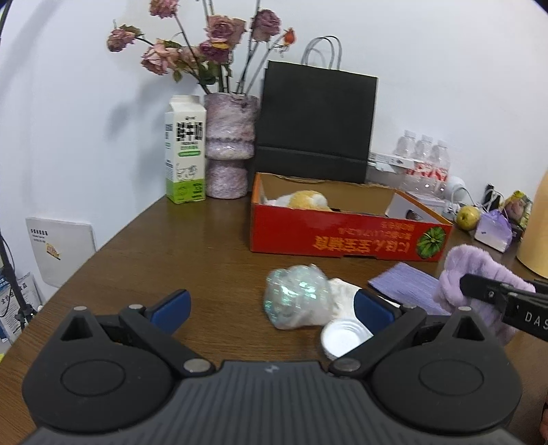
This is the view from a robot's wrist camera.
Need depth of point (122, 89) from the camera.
about 567 mm
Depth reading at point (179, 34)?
about 513 mm
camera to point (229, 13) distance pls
about 497 mm
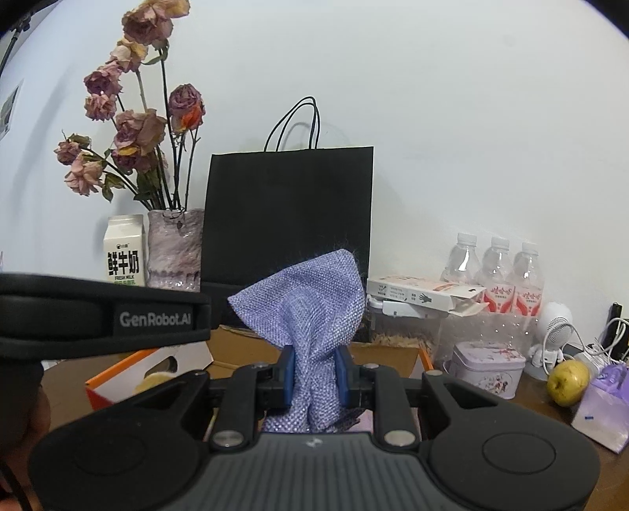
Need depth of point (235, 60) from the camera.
about 462 mm
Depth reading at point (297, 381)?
about 119 mm
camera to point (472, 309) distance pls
about 325 mm
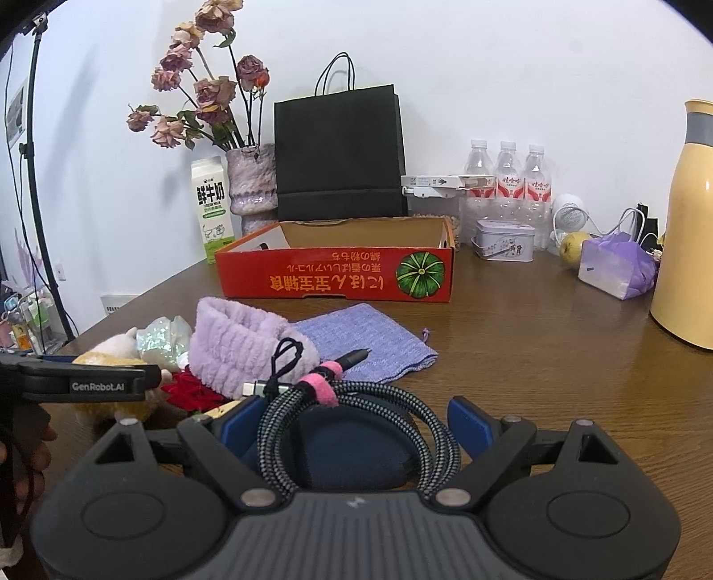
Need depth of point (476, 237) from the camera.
about 595 mm
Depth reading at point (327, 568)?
about 38 mm
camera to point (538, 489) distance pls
about 53 mm
